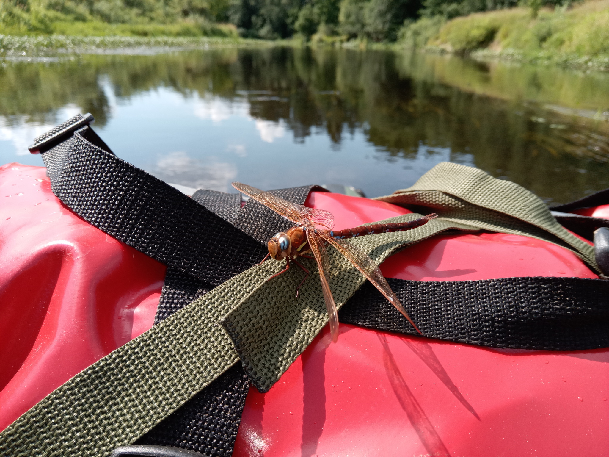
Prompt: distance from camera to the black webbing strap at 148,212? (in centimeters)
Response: 18.5 cm

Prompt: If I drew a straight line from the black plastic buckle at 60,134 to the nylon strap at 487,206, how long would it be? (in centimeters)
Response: 23.7 cm

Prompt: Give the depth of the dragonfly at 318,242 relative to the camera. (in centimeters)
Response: 20.5 cm

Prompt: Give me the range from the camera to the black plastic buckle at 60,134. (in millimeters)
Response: 221 mm

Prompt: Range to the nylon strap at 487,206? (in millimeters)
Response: 257 mm

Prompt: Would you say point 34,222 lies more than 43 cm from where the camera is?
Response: no

